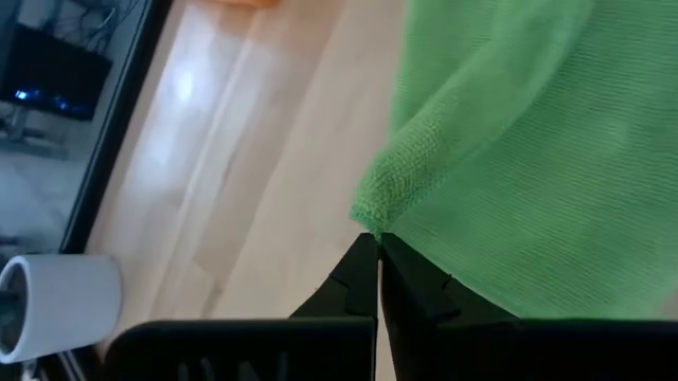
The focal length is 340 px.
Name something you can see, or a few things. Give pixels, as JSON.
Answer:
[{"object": "green towel", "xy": [373, 217]}]

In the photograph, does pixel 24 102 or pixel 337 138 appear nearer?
pixel 337 138

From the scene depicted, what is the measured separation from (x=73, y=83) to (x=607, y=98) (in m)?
2.843

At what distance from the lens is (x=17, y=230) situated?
272.3cm

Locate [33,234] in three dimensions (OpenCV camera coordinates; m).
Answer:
(-2.324, 0.307, 2.556)

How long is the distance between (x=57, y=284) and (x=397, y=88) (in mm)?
352

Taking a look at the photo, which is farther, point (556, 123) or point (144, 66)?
point (144, 66)

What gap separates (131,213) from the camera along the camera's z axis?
1.199ft

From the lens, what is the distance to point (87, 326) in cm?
33.3

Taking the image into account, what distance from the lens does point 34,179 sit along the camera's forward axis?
265.6 cm

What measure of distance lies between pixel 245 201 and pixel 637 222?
9.57 inches

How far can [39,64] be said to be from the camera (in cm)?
206.0

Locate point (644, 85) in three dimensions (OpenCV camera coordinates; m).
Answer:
(0.134, -0.048, 0.150)

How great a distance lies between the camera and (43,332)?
0.307 m

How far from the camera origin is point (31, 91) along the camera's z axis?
81.23 inches

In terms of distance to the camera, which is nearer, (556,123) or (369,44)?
(556,123)

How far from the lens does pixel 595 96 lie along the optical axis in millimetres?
159
